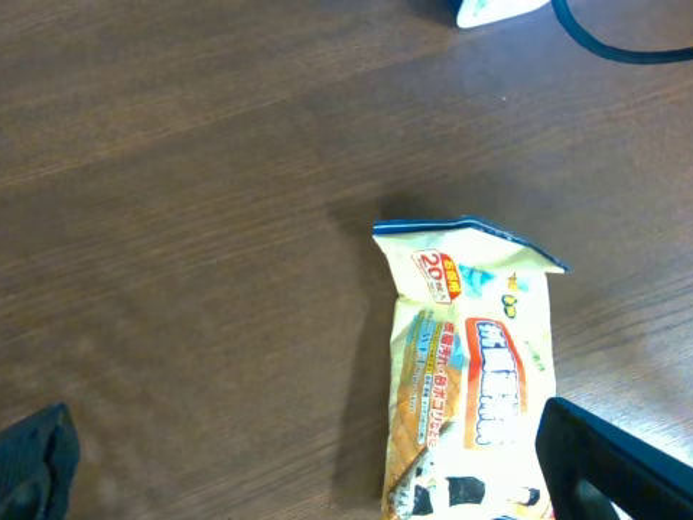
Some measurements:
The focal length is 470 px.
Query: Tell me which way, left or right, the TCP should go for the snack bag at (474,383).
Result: right
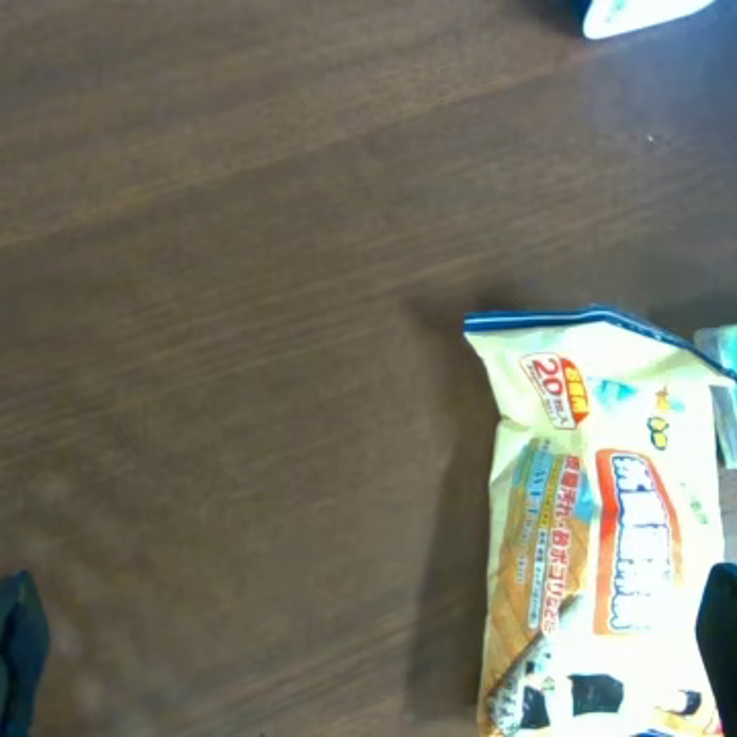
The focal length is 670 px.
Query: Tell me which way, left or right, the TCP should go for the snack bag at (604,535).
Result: right
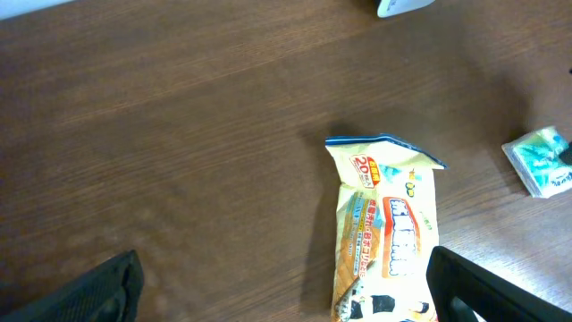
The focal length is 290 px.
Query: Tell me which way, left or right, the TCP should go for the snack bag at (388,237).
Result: right
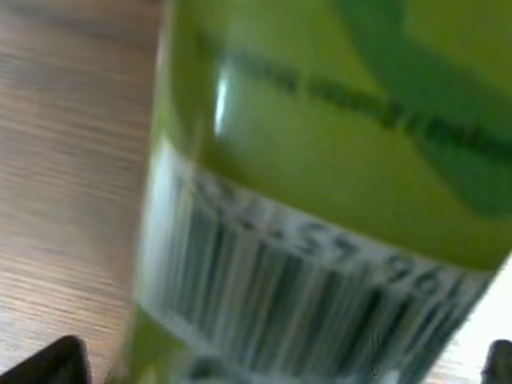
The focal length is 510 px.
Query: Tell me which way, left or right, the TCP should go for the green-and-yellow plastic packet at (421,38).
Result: right
